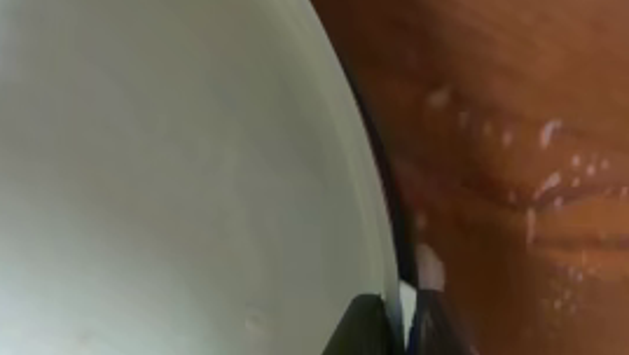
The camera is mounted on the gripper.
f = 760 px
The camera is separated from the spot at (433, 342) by 80 millimeters.
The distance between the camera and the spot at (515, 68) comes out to 319 millimeters.
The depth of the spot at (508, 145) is 320 millimeters.
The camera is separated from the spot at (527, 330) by 332 millimeters.
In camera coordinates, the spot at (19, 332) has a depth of 132 millimeters.
